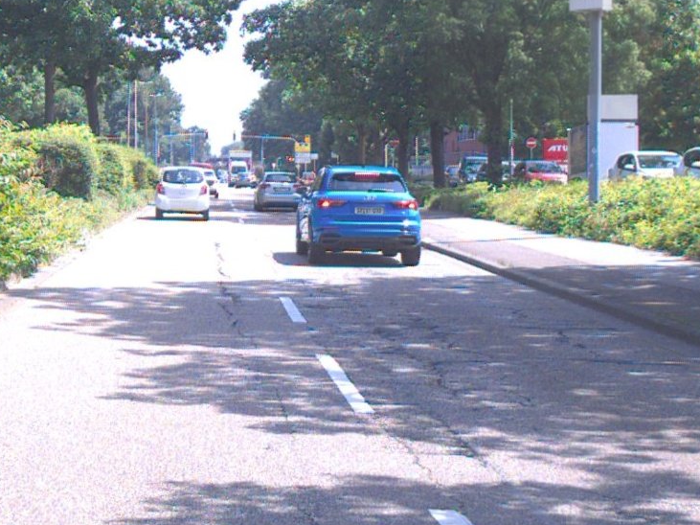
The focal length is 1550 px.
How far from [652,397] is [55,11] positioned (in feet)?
117

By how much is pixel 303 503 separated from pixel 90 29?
38747 mm

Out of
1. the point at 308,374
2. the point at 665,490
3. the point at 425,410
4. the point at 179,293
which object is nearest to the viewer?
the point at 665,490

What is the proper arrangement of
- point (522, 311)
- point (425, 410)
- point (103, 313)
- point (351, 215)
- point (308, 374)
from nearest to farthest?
point (425, 410), point (308, 374), point (103, 313), point (522, 311), point (351, 215)

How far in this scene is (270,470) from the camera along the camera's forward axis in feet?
26.6

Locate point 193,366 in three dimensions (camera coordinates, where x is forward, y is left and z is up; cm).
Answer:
(1216, 122, -78)

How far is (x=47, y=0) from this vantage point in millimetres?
45705

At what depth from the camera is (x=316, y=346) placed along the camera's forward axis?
13.8m

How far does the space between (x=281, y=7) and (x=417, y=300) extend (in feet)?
147

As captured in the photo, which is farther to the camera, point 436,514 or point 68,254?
point 68,254

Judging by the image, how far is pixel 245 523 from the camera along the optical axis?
6939mm

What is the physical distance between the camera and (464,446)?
9.12 metres

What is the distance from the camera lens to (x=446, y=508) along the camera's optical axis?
7330 millimetres

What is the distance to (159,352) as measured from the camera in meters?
13.1

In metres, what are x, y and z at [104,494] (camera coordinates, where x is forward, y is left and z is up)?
(7.45, 1.18, -1.07)

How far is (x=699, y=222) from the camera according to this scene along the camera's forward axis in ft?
83.9

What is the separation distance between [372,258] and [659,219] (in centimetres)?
584

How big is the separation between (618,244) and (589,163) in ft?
74.0

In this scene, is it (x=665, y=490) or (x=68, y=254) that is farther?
(x=68, y=254)

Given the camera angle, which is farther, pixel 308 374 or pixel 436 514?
pixel 308 374

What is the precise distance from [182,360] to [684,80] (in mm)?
60661

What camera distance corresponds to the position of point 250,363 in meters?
12.5

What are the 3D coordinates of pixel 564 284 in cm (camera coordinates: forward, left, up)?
(2024, -270, -25)
